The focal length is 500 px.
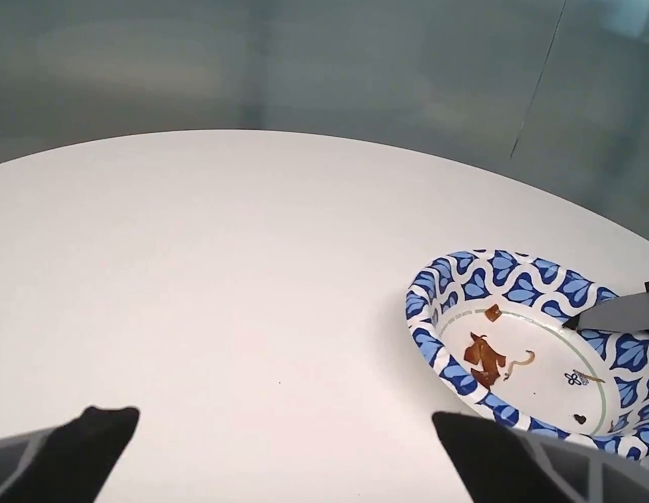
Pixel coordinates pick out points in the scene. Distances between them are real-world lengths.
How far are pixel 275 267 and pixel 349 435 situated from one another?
166 mm

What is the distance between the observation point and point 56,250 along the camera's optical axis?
1.194ft

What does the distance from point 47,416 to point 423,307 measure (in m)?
0.238

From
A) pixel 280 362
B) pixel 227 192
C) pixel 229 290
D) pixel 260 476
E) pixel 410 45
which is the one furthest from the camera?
pixel 410 45

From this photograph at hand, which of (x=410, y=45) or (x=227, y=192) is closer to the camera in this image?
(x=227, y=192)

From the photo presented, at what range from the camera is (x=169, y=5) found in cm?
64.5

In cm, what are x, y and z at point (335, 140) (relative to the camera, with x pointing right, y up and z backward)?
(1.8, 15.4, -69.1)

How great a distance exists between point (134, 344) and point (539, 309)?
0.303 metres

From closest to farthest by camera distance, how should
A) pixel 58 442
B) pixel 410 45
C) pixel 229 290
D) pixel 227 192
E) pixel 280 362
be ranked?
pixel 58 442
pixel 280 362
pixel 229 290
pixel 227 192
pixel 410 45

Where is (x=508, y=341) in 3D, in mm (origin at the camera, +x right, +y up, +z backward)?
(139, -66, -368)

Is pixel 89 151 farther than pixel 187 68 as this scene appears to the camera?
No

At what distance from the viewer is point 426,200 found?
56.9cm

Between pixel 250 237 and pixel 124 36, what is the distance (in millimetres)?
412

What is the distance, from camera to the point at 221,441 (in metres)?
0.251

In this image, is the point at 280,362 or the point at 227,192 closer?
the point at 280,362

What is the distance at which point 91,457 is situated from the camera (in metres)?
0.087

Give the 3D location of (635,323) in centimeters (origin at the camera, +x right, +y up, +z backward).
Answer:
(21.5, -4.8, -33.1)

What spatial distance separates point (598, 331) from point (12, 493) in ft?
1.256

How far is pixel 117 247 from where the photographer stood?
38.4 centimetres

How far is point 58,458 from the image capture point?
78 mm

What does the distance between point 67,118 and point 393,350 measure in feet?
2.009

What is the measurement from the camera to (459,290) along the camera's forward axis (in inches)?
15.08

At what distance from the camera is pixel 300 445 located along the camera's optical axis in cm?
25.9
